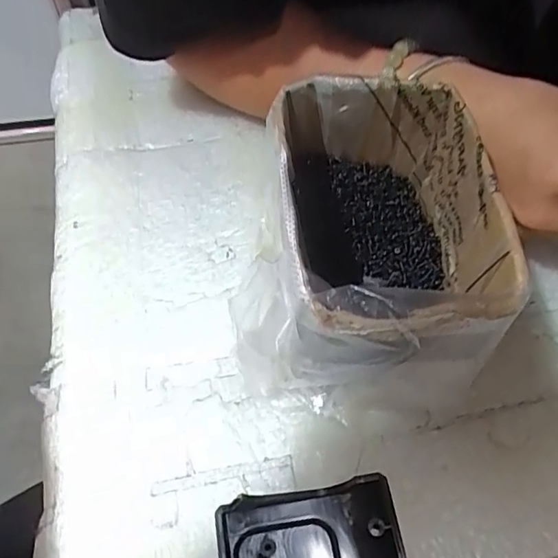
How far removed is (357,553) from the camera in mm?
213

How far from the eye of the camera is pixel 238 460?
9.40 inches

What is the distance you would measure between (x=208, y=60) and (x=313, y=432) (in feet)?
0.73

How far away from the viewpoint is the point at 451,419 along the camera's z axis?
0.25 metres

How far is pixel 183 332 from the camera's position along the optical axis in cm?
27.0

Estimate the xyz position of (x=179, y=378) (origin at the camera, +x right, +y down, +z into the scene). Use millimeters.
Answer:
(-47, 47, 259)

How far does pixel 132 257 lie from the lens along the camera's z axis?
0.952 ft

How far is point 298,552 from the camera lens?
216 millimetres

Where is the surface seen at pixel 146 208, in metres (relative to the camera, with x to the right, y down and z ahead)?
(-0.075, -0.040, 0.309)

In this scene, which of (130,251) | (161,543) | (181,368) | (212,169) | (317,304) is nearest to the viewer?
(317,304)

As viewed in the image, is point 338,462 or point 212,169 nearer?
point 338,462

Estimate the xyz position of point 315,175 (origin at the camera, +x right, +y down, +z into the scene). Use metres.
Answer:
(0.019, -0.053, 0.282)

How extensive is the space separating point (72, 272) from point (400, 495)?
7.74 inches

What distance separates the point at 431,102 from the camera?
0.846 feet

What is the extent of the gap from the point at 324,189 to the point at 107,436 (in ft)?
0.51

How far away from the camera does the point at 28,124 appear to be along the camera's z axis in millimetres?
1412

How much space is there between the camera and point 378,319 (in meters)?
0.19

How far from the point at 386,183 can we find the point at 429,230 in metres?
0.03

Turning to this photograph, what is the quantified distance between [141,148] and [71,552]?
22.6cm

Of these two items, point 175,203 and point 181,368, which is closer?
point 181,368

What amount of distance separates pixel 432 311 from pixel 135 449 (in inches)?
5.59

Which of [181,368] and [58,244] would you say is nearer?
[181,368]

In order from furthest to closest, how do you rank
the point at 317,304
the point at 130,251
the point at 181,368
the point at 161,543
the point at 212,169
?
the point at 212,169 → the point at 130,251 → the point at 181,368 → the point at 161,543 → the point at 317,304
